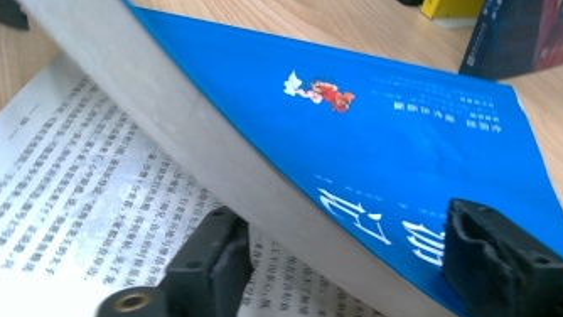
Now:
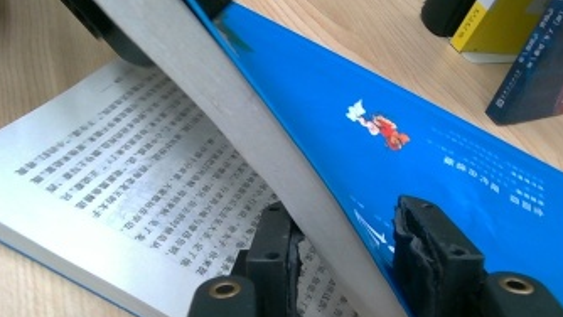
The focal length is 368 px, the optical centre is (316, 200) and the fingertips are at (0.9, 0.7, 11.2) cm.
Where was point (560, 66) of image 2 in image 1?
[529, 15]
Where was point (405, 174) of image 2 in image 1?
[359, 132]
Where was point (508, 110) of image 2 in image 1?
[480, 67]
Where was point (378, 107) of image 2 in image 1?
[314, 73]
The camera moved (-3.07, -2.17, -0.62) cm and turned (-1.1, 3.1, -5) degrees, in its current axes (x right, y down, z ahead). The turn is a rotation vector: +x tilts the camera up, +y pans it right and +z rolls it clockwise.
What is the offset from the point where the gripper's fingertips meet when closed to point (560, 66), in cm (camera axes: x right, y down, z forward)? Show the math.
In image 1: (529, 15)
Lens distortion: small
Without the rotation = (529, 15) rotated by (1.1, -3.1, 5) degrees = (520, 30)
Disparity in x = 520 - 560 = -40 px
Pixels from centre = 520 - 316 = 204 px
Depth = (focal length * move right - pixels from centre * move ahead) / disparity = (368 * (-3.07) - 204 * (-0.62)) / (-40) = (-1129.76 - (-126.48)) / (-40) = -1003.28 / (-40) = 25.1 cm
Right of the camera ~ 16.9 cm
Down from the camera ~ -9.2 cm
Offset = (right, down, depth) - fingertips = (16.9, -9.2, 25.1) - (0.9, 0.7, 11.2) = (16.0, -9.9, 13.9) cm
If I closed now, would that point be between the fingertips? no
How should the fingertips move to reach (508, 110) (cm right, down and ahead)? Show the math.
In image 1: (480, 67)
Lens distortion: small
Without the rotation = (480, 67) rotated by (1.1, -3.1, 5) degrees = (469, 76)
Disparity in x = 469 - 508 = -39 px
Pixels from centre = 469 - 316 = 153 px
Depth = (focal length * move right - pixels from centre * move ahead) / disparity = (368 * (-3.07) - 153 * (-0.62)) / (-39) = (-1129.76 - (-94.86)) / (-39) = -1034.9 / (-39) = 26.5 cm
Right of the camera ~ 14.0 cm
Down from the camera ~ -6.6 cm
Offset = (right, down, depth) - fingertips = (14.0, -6.6, 26.5) - (0.9, 0.7, 11.2) = (13.1, -7.3, 15.3) cm
If I closed now, would that point be between the fingertips? no
